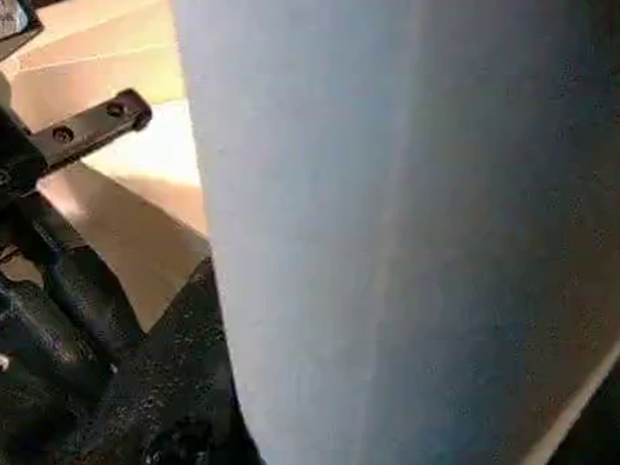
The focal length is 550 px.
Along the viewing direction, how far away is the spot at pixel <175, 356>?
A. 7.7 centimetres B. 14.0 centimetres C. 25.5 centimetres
A.
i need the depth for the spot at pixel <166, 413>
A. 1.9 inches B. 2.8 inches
B.
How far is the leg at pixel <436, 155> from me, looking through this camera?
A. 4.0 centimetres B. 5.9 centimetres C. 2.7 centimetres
A.
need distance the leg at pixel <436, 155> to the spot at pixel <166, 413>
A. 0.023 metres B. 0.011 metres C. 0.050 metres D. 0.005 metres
C.
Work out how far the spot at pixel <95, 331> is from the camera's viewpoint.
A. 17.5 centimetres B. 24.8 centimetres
A.
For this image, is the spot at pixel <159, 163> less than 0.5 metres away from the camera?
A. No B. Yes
B.
